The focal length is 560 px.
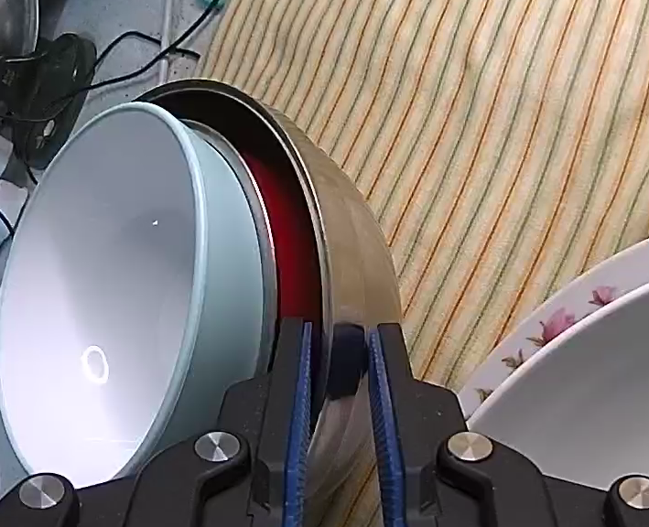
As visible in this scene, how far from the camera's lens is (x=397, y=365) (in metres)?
0.105

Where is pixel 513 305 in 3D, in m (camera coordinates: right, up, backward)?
(0.061, -0.014, -0.177)

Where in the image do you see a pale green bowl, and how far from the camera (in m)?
[105,294], 0.165 m

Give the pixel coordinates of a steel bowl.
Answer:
(359,248)

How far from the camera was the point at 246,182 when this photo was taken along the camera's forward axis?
13.3 centimetres

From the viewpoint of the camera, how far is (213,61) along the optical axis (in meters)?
0.290

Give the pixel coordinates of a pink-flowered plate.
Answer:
(565, 317)

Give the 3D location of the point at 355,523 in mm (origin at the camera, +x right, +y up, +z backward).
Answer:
(11, -99, -198)

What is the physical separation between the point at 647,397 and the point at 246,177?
0.376ft

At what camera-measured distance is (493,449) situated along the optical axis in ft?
0.262

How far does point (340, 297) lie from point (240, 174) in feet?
0.130

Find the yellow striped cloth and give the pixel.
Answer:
(647, 1)

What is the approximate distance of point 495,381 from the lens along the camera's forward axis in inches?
5.98

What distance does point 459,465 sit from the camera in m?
0.077

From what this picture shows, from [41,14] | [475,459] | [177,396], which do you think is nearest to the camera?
[475,459]

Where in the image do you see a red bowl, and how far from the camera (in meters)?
(284, 211), 0.135 meters

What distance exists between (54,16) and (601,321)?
2.059 ft

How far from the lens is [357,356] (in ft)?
0.414

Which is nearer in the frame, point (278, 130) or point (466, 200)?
point (278, 130)

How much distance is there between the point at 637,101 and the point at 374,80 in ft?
0.358

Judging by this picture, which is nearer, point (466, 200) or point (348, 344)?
point (348, 344)

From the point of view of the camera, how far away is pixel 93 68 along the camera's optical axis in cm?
44.2
